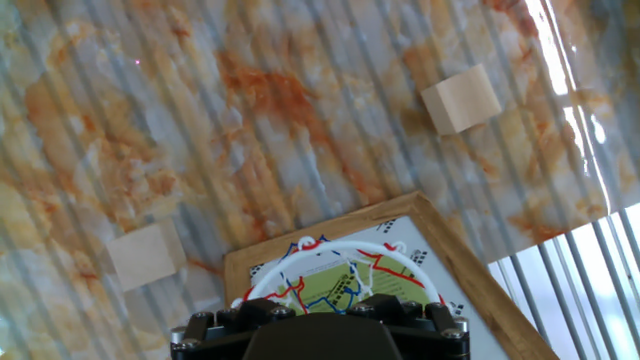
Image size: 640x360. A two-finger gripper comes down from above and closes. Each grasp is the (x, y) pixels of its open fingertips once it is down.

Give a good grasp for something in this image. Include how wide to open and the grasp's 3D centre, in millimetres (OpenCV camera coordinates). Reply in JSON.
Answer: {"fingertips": [[443, 68], [472, 134]], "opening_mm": 87, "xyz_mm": [161, -102, 544]}

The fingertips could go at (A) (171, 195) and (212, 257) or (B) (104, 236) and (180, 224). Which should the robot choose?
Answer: B

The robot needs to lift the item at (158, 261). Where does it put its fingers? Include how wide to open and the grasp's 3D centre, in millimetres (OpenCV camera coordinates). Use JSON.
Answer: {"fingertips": [[130, 219], [171, 281]], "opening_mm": 86, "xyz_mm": [-199, 74, 523]}

